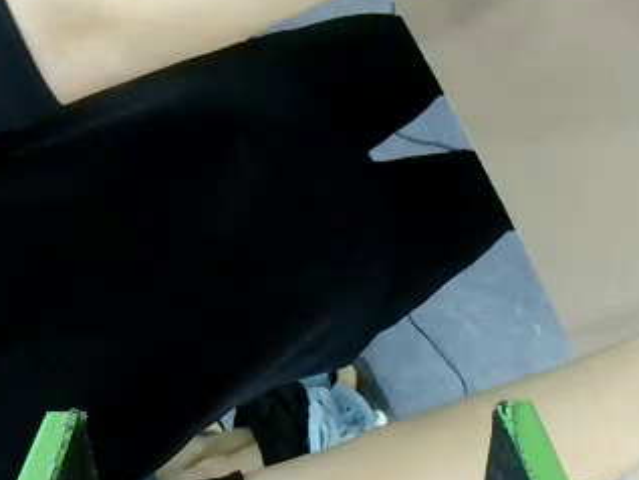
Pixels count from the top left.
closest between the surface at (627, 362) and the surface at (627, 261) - the surface at (627, 362)
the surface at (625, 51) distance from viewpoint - 39.8 centimetres
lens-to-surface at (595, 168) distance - 44.3 centimetres
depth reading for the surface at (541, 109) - 45.8 centimetres
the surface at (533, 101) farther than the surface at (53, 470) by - 34.8 centimetres
